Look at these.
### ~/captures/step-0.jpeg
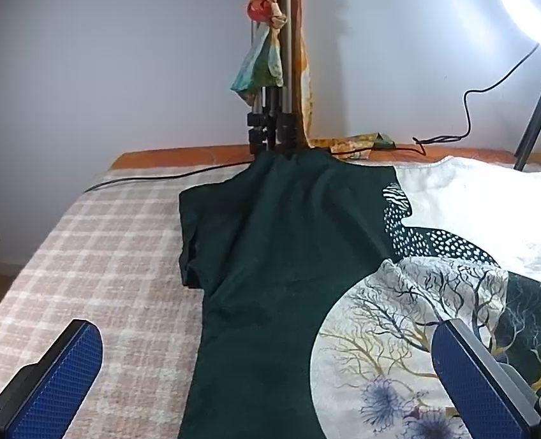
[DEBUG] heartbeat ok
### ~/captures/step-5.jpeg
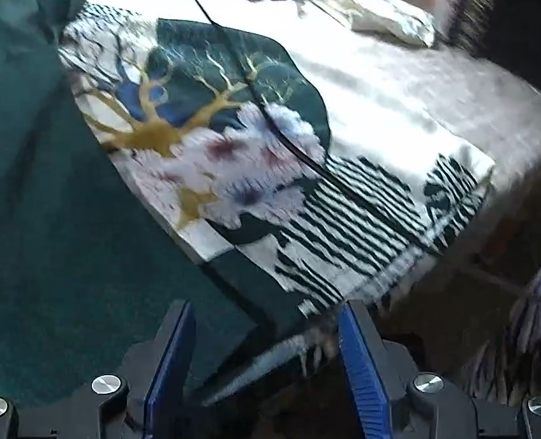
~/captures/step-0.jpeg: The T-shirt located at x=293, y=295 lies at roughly 34.9 cm from the camera.
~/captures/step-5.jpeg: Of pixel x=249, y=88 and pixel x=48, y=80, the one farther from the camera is pixel x=249, y=88.
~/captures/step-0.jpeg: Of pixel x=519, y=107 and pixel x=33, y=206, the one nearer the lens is pixel x=519, y=107.
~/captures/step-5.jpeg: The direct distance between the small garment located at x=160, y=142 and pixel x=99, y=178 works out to 4.4 cm.
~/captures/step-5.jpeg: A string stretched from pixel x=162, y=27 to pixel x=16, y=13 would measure 15.2 cm.
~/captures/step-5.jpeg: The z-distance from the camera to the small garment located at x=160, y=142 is 21.8 cm.
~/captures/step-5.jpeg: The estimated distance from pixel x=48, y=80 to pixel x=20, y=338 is 17.9 cm.
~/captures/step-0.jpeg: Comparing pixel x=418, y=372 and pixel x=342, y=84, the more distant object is pixel x=342, y=84.
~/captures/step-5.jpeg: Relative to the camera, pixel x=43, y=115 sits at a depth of 20.6 cm.
